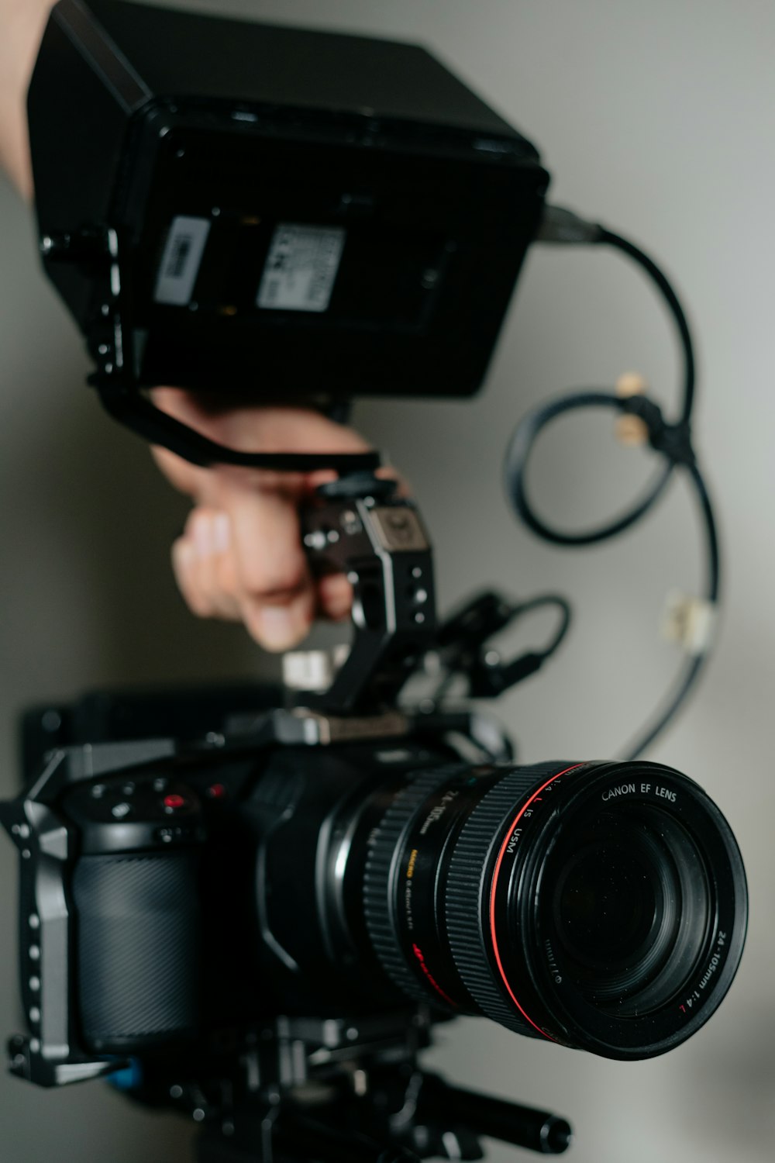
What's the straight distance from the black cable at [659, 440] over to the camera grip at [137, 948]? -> About 287mm
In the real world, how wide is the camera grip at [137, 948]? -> About 42mm
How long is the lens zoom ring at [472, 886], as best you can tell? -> About 74mm
